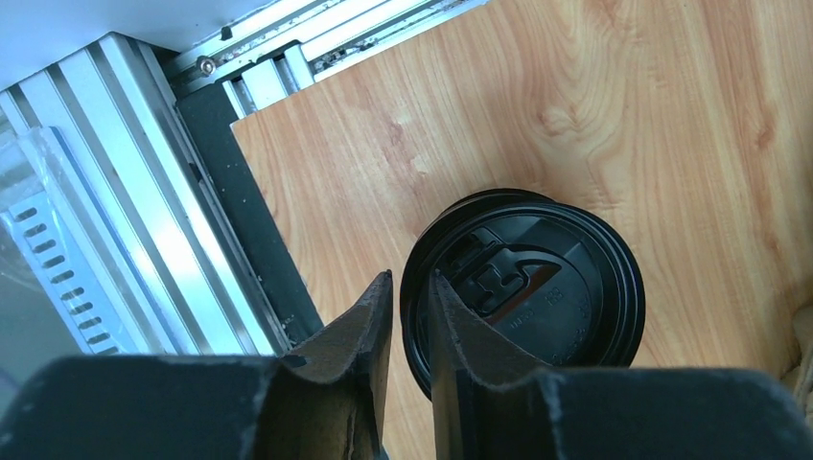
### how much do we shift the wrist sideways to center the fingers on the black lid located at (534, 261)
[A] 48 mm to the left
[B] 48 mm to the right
B

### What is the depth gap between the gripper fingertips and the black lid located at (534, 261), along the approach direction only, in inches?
0.5 in

